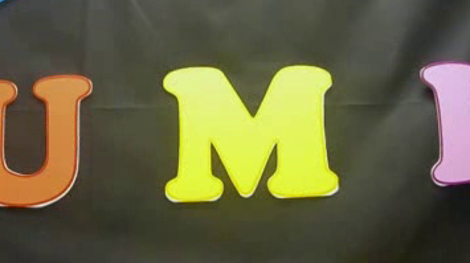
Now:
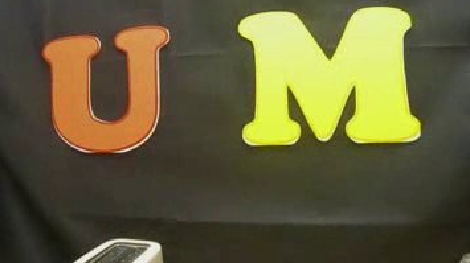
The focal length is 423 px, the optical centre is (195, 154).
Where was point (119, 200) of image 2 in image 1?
[36, 255]
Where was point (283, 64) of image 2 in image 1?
[207, 120]
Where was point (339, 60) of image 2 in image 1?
[262, 117]
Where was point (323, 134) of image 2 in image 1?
[245, 190]
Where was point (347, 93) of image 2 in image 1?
[269, 150]
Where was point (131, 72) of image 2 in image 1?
[50, 122]
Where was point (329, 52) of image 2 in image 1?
[252, 109]
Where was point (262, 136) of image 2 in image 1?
[185, 192]
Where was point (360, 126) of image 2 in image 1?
[281, 181]
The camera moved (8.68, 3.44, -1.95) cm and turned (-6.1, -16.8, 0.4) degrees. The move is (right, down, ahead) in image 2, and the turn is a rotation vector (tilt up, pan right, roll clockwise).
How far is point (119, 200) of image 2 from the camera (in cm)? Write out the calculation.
Match in image 1: (36, 255)
Lens distortion: too large to triangulate
Depth by eye ≈ 90.4 cm
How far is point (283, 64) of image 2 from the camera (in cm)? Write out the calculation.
Match in image 1: (207, 120)
Lens distortion: too large to triangulate
Depth by eye ≈ 79.1 cm
